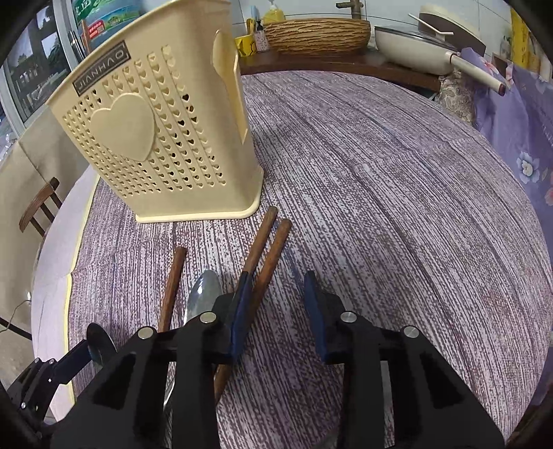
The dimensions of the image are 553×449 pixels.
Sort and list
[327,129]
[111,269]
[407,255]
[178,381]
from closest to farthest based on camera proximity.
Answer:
1. [178,381]
2. [407,255]
3. [111,269]
4. [327,129]

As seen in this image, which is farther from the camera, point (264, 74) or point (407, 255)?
point (264, 74)

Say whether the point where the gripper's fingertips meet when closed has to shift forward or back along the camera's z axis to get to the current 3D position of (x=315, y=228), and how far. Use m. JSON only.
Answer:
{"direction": "forward", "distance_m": 0.020}

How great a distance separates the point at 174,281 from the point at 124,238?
3.57 inches

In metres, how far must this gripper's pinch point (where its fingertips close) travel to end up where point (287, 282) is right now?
0.006

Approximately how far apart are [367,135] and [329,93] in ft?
0.475

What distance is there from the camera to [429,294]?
0.106m

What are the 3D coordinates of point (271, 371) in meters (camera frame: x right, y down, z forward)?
(-0.003, 0.083, 0.098)

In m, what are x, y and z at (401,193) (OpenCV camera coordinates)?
(0.105, -0.025, 0.157)

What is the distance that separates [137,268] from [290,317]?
13.3 cm

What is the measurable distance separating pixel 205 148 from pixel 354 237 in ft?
0.369

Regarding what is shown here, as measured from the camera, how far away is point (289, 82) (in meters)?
0.350

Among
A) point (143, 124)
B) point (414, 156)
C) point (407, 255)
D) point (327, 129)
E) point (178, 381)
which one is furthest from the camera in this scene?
point (327, 129)

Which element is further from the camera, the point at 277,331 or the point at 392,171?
the point at 392,171

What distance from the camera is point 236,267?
0.141 m

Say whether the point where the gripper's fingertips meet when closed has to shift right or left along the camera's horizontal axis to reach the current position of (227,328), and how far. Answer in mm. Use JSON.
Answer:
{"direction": "left", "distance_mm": 20}

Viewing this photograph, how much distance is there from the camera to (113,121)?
8.8 cm

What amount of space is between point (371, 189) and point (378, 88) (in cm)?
28.1

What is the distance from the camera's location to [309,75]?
0.372m

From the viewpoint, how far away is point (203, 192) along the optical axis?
147 millimetres

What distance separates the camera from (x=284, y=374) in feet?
0.315

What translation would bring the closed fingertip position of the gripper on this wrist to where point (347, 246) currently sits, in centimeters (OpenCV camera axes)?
(4.7, -2.1, 0.8)

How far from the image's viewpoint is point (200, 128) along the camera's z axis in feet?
0.336

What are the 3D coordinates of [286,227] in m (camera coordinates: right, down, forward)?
(0.007, 0.003, 0.150)

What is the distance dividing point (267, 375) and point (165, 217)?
152mm

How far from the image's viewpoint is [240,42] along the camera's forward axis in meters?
0.661

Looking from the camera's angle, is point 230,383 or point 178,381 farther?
point 230,383
